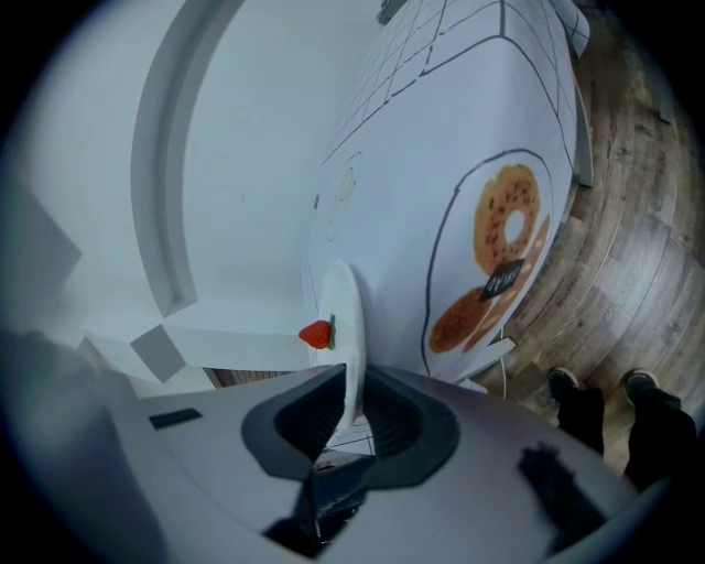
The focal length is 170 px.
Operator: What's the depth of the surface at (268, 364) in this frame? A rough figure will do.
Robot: 87cm from the camera.
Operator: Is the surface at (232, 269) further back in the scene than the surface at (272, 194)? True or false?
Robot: true
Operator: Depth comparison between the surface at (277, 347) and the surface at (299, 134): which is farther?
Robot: The surface at (277, 347) is further away.
